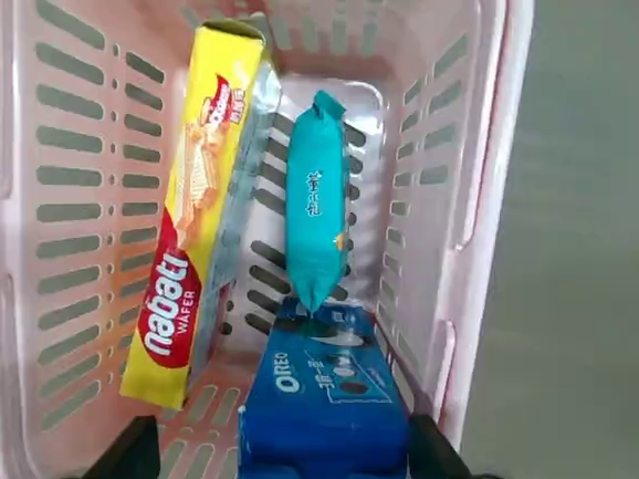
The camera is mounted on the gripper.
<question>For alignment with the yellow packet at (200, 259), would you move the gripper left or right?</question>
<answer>Left.</answer>
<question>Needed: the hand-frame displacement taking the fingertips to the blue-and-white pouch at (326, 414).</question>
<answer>0.5 inches to the right; 0.2 inches up; 0.4 inches back.</answer>
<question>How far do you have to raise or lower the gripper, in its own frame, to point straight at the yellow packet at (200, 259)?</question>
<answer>2.0 inches up.</answer>
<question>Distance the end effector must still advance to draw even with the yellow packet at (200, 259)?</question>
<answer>Approximately 2.6 inches.</answer>
